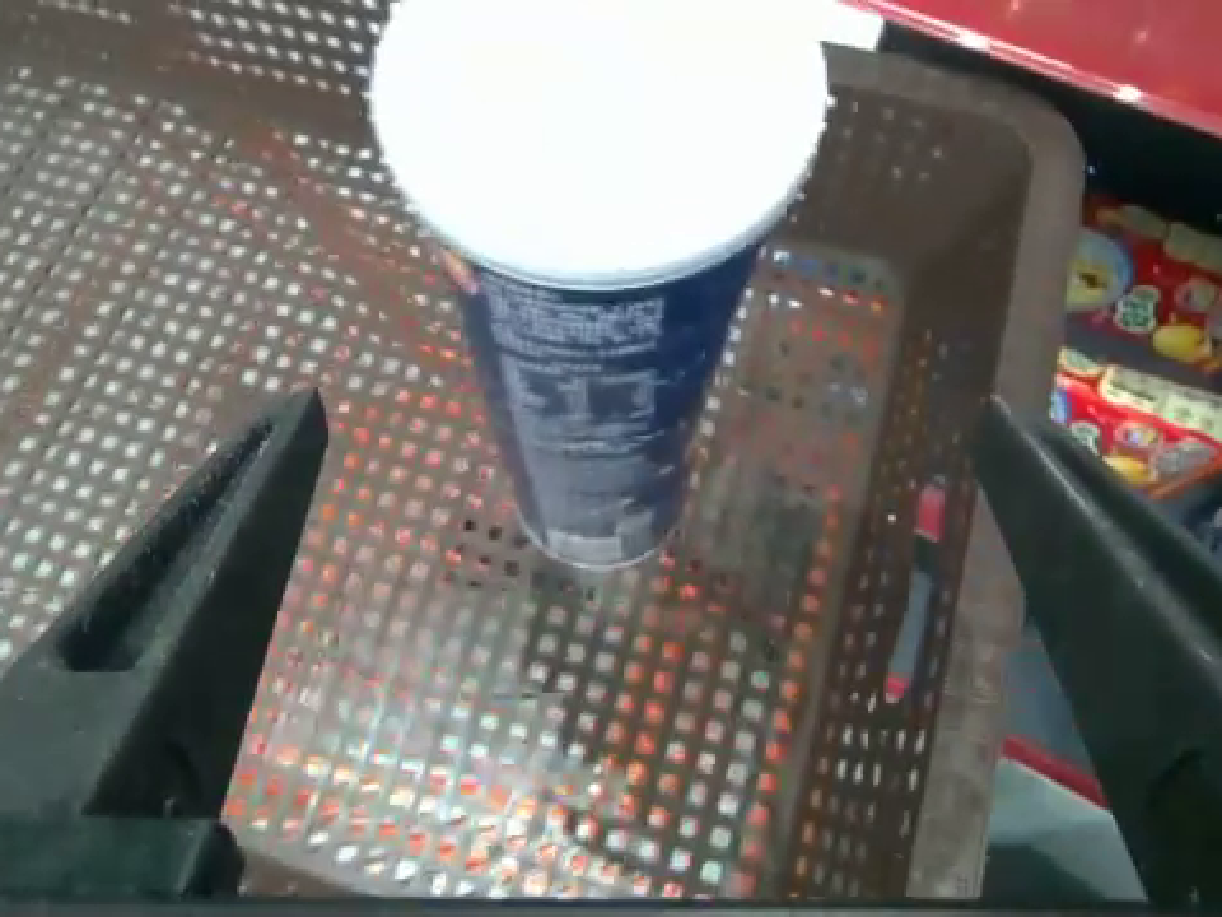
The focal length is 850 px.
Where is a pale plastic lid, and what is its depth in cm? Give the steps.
Location: (596, 126)
Endpoints: (380, 143), (815, 143)
Apparent span = 815 − 380 = 435 px
True span ≈ 6.7 cm
Depth = focal length × true span ÷ apparent span = 850 × 6.7 ÷ 435 = 13.1 cm
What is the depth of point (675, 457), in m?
0.221
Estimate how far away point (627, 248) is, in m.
0.126
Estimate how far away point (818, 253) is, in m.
0.353
